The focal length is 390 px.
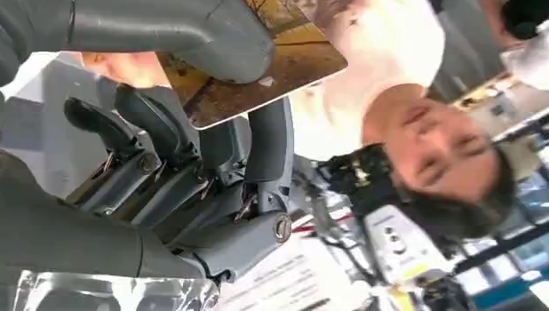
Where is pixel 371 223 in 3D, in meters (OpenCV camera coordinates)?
(0.403, 0.282, 1.621)

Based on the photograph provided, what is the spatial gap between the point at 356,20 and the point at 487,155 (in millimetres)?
335

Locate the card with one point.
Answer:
[296, 49]

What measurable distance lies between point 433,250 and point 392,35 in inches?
41.62

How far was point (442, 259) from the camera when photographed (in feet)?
4.927

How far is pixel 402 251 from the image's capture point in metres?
1.559

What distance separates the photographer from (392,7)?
2.388 ft

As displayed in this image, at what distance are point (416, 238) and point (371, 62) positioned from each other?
101.8 cm

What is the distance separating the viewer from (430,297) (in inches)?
62.68

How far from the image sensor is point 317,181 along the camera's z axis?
185.5 cm

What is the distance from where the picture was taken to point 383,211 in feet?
5.247

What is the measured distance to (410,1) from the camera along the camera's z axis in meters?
0.736

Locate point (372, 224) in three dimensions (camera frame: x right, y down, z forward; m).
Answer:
(0.406, 0.285, 1.618)

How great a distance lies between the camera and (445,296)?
1.578 metres

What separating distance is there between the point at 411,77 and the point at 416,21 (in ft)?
0.355
